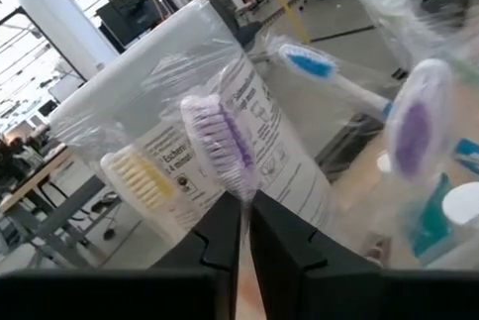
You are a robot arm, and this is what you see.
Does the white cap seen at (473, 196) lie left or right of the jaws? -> right
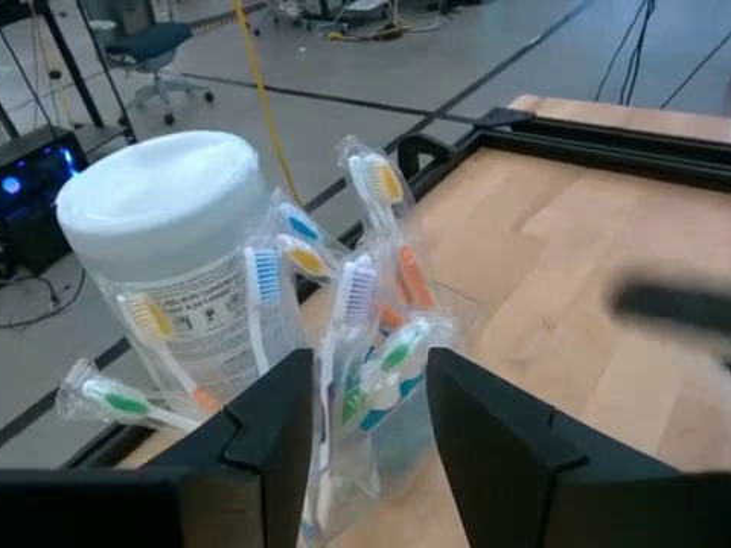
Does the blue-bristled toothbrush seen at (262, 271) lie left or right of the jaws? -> left
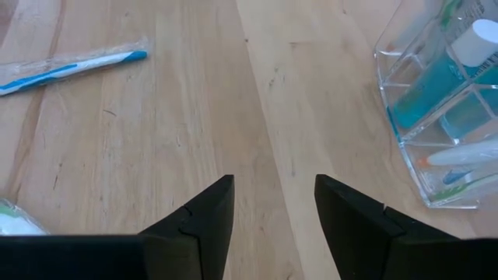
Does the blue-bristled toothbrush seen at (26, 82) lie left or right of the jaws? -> left
